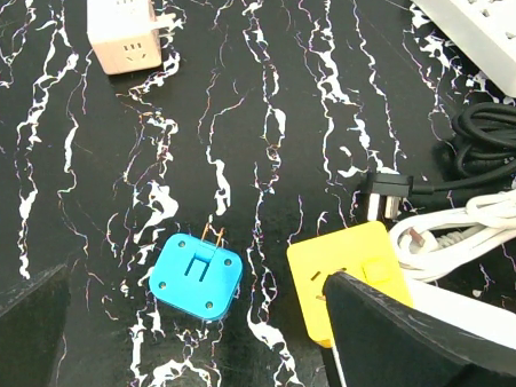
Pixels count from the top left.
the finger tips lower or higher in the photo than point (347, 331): higher
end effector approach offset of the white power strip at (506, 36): 10.6 inches
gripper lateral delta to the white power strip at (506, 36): right 9.8 inches
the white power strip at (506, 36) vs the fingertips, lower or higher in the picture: higher
